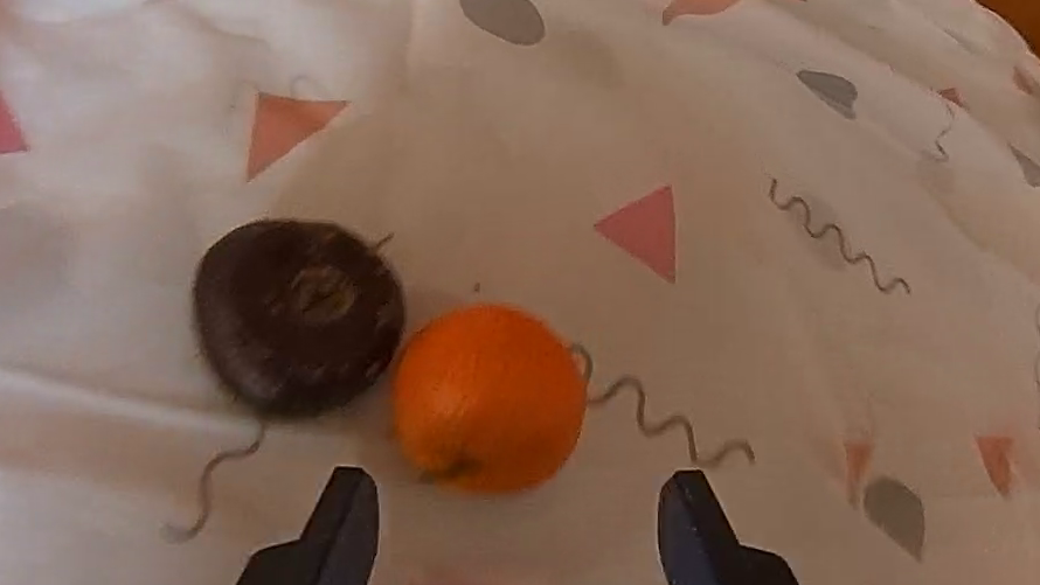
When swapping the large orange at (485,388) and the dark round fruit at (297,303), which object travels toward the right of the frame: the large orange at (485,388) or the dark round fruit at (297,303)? the dark round fruit
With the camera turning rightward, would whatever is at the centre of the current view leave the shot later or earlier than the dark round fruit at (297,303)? later
